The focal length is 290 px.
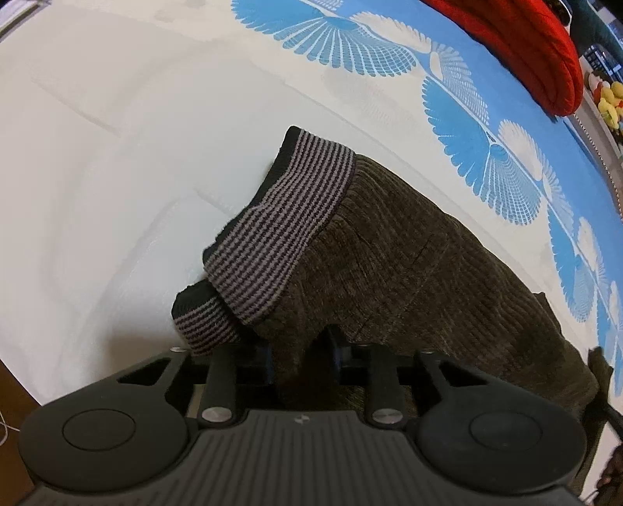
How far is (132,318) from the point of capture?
0.515ft

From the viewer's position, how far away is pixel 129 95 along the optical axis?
190 mm

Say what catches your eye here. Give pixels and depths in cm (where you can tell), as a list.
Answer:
- red blanket [537, 50]
- bed sheet [97, 175]: 16.9 cm

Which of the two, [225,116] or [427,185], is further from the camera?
[427,185]

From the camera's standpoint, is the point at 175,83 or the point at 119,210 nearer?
the point at 119,210

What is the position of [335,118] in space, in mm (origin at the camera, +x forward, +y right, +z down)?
(246, 30, -133)

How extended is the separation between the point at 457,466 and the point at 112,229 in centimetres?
21.3

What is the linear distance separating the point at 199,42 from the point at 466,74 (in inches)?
17.50

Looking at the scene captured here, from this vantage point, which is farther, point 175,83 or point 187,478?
point 175,83

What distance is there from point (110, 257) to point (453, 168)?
1.109 ft

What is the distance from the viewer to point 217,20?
240 millimetres

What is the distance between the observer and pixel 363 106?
10.33 inches

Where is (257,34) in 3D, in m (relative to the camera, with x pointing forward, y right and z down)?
(0.249, -0.052, -0.254)

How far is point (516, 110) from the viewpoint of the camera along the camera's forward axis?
0.427 meters

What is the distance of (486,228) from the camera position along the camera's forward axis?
28.0cm

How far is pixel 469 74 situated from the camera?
38.4cm

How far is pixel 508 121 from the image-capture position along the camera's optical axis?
0.389 meters

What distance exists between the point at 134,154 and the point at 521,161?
1.741 feet
